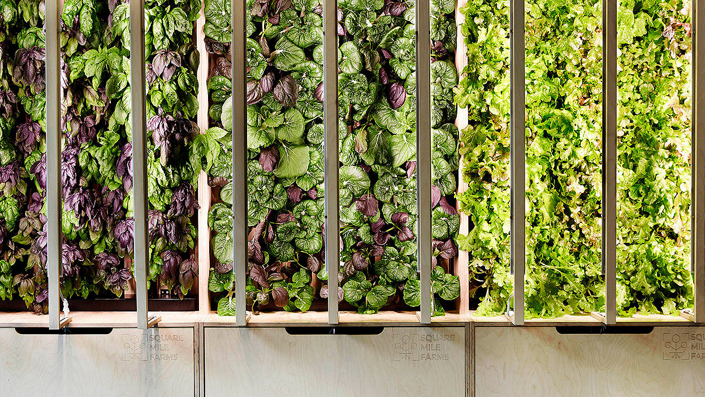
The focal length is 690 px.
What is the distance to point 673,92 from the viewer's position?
9.80ft

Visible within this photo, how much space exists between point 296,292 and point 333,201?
487 millimetres

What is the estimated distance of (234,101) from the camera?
2.73 metres

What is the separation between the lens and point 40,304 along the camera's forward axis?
2.97 meters

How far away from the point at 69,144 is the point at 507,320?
2.04 metres

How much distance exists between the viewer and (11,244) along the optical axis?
2.96 meters

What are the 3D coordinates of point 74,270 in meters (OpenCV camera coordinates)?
(-1.22, 0.32, 2.96)

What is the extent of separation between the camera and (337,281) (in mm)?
2842

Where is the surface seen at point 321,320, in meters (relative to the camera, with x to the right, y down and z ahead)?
(-0.13, 0.51, 2.90)

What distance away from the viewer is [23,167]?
117 inches

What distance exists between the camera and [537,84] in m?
2.88

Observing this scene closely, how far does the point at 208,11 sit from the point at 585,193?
1792 millimetres

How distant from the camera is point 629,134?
118 inches

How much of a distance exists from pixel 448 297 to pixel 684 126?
1231 millimetres

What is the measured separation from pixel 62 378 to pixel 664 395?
2.53 meters

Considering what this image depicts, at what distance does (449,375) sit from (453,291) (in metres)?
0.35

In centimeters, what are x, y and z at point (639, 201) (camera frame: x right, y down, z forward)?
(121, 1, 298)

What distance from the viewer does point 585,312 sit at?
3.01 m
